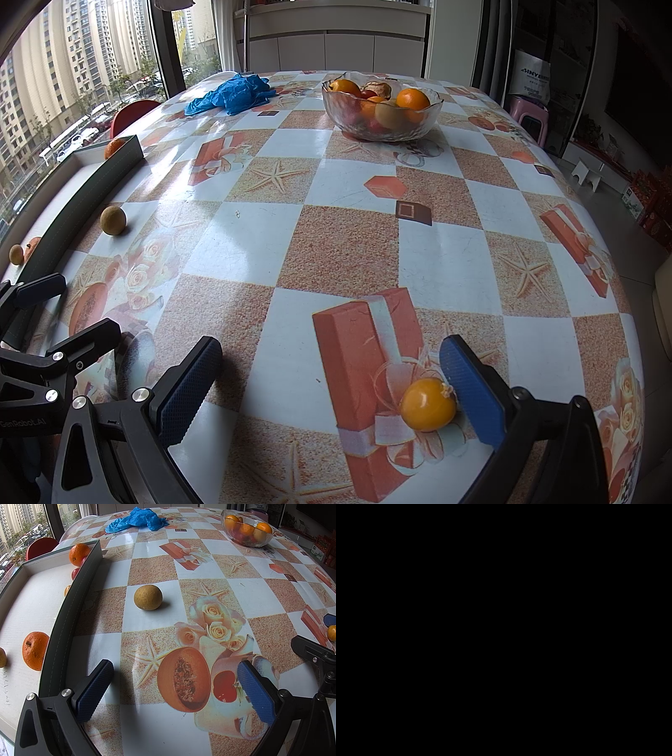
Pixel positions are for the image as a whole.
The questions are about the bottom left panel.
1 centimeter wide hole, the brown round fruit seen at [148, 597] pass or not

No.

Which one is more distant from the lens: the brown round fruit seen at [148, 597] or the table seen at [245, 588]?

The table.

